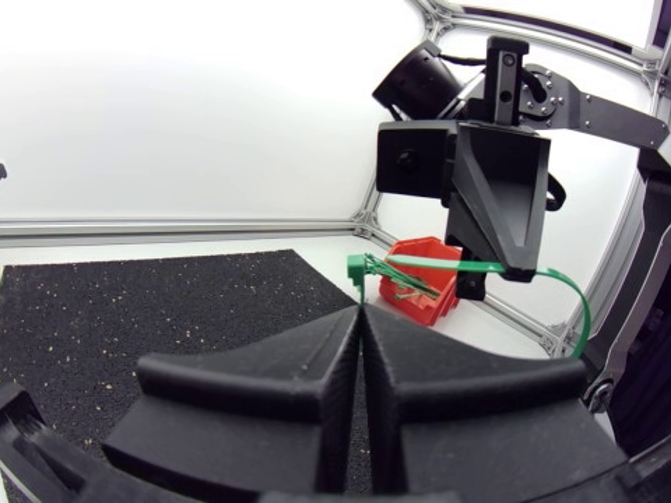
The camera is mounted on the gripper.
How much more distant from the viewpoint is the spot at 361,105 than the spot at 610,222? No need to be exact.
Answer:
About 0.25 m
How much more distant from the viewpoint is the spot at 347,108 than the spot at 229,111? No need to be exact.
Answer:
About 0.20 m
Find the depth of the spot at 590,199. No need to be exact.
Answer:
About 0.58 m
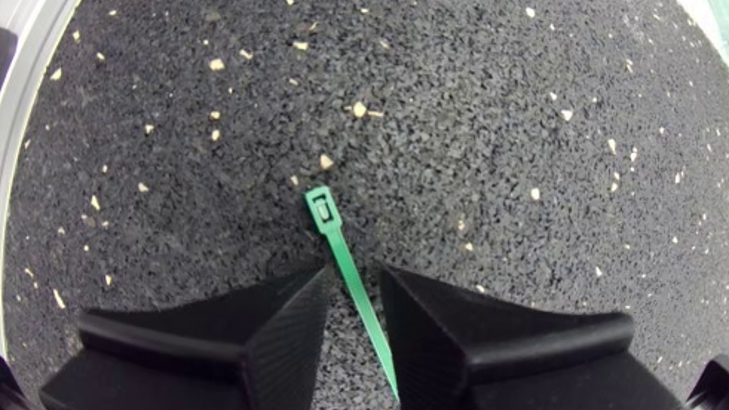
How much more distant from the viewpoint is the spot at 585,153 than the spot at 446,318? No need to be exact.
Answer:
About 0.07 m
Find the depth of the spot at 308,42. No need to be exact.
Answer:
About 0.11 m
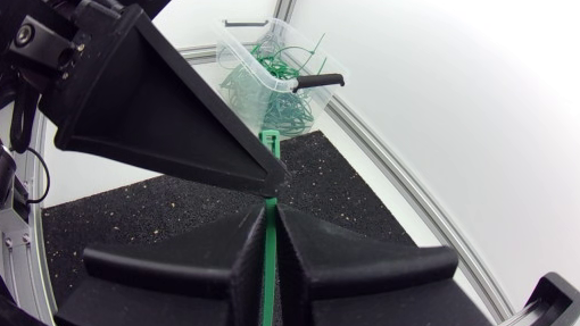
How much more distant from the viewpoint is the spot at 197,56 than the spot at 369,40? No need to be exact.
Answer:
About 0.09 m
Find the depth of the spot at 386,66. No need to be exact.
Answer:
About 0.54 m
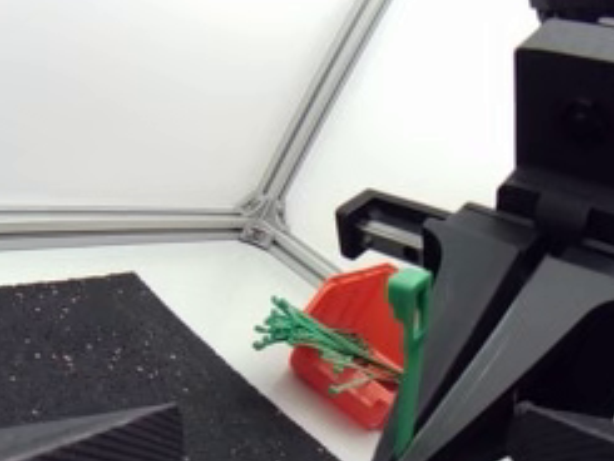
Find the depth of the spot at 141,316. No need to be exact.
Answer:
About 0.59 m
